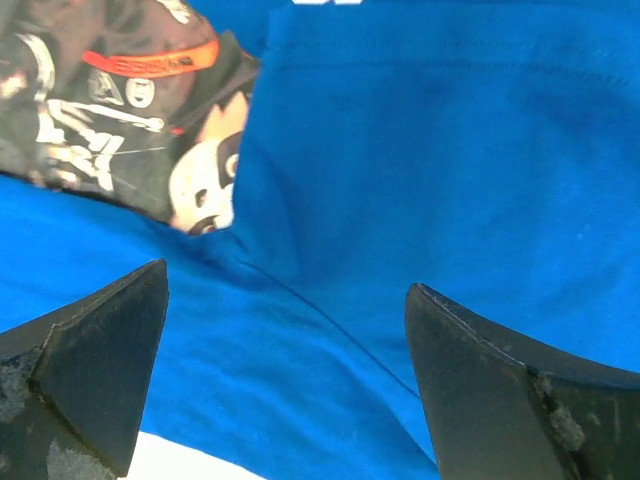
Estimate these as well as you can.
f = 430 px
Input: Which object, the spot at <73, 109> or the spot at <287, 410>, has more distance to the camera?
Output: The spot at <287, 410>
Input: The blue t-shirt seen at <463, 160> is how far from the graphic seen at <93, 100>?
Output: Approximately 14.3 centimeters
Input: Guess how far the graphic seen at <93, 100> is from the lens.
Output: Approximately 16.2 centimeters
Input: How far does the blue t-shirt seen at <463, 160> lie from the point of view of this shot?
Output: Approximately 16.3 centimeters
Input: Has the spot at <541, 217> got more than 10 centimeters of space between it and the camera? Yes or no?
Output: Yes
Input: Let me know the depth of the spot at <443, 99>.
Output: Approximately 15.7 centimeters
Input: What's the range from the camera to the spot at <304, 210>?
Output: Approximately 17.2 centimeters
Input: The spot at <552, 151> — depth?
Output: Approximately 16.0 centimeters
